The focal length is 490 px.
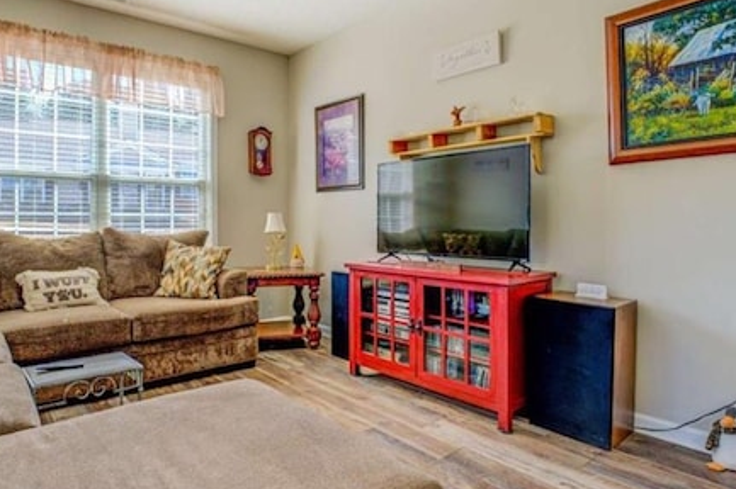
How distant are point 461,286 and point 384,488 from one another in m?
1.74

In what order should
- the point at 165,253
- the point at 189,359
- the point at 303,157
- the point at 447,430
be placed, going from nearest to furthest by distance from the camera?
the point at 447,430 → the point at 189,359 → the point at 165,253 → the point at 303,157

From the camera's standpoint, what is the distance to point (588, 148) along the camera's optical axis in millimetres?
2742

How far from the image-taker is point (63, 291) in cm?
295

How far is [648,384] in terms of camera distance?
255 centimetres

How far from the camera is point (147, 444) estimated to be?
3.76ft

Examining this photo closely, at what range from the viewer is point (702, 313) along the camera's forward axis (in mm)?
2406

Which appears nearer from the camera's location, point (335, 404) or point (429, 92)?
point (335, 404)

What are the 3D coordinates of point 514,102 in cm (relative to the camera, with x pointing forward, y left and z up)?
(304, -85, 84)

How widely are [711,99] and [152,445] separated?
2621mm

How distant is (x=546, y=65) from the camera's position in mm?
2905

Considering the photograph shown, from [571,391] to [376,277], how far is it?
4.17 ft

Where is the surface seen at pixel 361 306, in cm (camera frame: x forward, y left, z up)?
(330, 6, -42)

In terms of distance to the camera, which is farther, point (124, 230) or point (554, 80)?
point (124, 230)

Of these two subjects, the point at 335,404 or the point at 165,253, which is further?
the point at 165,253

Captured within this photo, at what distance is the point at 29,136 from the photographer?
3319 millimetres

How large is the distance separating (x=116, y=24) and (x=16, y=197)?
5.08 feet

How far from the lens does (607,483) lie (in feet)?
6.68

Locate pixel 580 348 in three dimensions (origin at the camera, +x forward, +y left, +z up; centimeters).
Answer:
(240, -98, -49)

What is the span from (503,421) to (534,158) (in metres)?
1.44

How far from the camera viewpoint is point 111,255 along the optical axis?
340cm

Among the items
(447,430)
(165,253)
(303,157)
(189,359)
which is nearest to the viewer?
(447,430)

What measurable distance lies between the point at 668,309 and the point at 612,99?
3.50 feet
